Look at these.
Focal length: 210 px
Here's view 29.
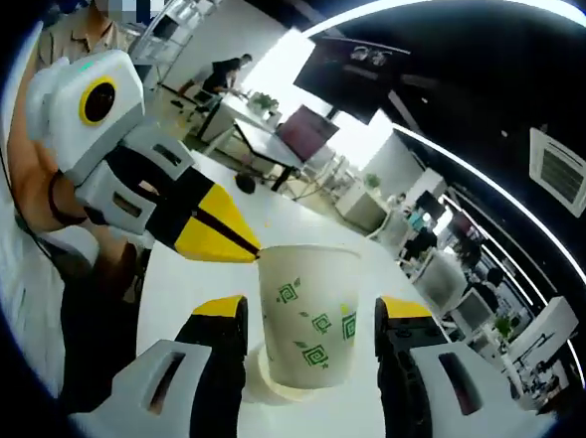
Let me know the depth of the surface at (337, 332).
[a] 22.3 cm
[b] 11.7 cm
[b]
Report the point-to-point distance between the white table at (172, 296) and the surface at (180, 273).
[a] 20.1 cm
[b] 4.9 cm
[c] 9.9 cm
[b]
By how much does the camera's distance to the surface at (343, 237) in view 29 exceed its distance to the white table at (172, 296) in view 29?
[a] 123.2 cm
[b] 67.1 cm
[b]
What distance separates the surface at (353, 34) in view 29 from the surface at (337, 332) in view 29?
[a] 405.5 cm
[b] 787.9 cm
[a]
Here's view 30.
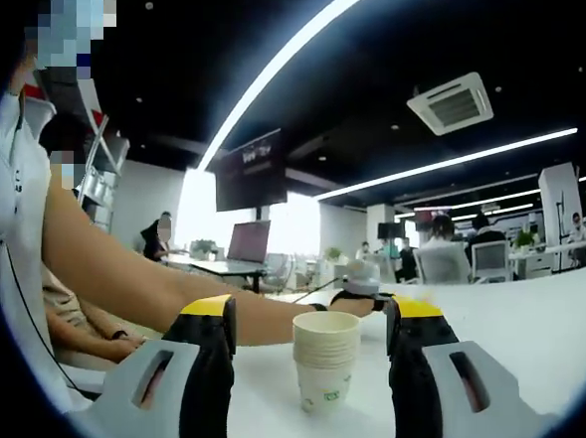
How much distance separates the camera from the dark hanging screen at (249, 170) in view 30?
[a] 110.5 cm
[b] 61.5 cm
[a]
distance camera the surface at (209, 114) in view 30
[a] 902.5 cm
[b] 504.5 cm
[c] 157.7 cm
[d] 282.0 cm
[d]
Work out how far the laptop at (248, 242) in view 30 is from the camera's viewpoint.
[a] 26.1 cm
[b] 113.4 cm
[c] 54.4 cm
[b]
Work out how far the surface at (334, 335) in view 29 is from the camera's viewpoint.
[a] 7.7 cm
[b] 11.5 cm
[b]
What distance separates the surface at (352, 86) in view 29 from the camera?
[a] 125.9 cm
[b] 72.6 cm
[b]
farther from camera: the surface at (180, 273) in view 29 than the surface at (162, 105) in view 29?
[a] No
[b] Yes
[a]
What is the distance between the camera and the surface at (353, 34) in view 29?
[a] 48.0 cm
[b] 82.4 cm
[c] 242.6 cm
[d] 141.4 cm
[c]
